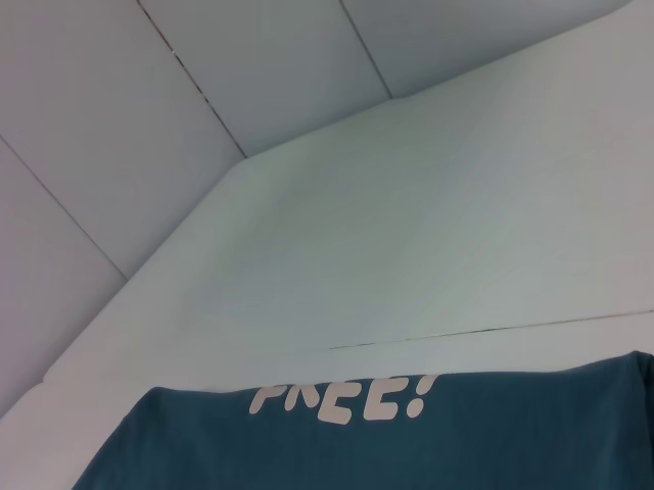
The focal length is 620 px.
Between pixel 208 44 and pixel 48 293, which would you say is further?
pixel 208 44

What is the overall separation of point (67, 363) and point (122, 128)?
1.386 ft

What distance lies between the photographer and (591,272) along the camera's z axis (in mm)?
440

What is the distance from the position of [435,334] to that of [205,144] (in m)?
0.85

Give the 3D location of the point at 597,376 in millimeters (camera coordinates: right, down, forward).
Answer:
(143, 70, 339)

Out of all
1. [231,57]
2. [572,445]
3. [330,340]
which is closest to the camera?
[572,445]

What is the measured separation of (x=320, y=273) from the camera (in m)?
0.67

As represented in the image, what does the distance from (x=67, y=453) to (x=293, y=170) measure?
0.55m

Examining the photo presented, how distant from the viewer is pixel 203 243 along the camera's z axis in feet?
3.21

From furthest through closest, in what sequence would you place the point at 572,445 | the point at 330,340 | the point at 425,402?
the point at 330,340
the point at 425,402
the point at 572,445

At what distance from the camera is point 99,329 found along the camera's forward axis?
36.53 inches

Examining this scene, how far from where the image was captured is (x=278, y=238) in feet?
2.70

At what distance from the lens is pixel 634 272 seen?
0.42 m

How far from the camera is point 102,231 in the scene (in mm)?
1040

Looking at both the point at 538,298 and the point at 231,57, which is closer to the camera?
the point at 538,298

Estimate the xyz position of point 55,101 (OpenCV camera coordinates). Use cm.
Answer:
(-44.1, -23.4, 99.6)

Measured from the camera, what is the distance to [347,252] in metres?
0.68

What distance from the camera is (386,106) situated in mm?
1017

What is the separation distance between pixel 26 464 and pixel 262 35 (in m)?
0.73

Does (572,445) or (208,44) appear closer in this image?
(572,445)

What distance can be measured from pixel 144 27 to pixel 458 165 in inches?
28.06

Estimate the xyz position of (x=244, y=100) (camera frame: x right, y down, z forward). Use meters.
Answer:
(-0.166, -0.279, 1.173)

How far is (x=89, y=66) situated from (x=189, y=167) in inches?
9.65
